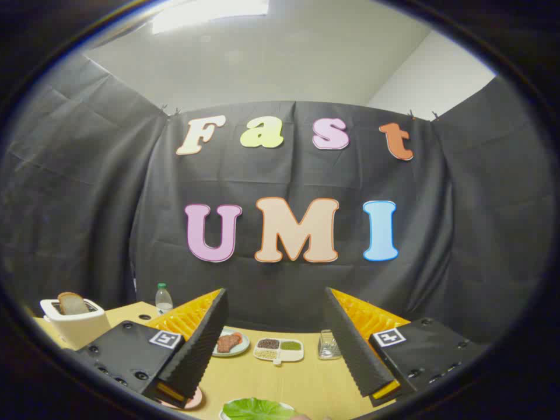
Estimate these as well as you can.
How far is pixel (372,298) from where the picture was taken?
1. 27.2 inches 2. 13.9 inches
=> 1
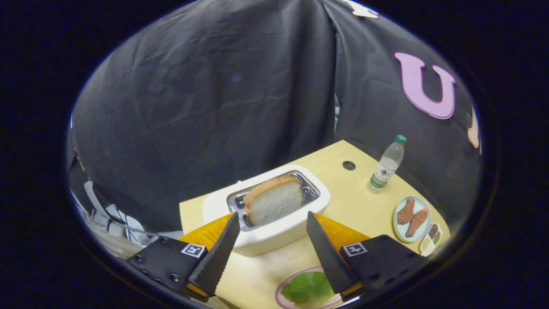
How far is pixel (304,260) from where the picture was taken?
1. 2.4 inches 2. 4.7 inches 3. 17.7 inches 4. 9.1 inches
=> 4
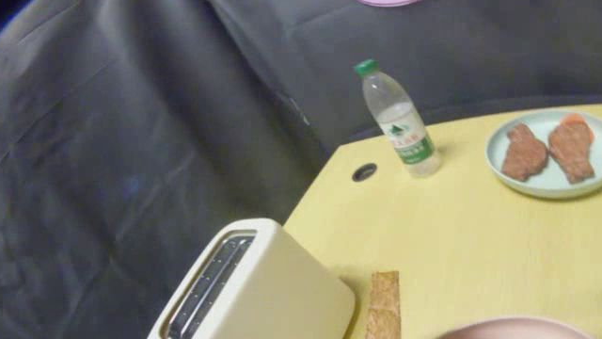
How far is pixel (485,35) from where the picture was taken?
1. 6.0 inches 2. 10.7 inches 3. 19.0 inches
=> 3
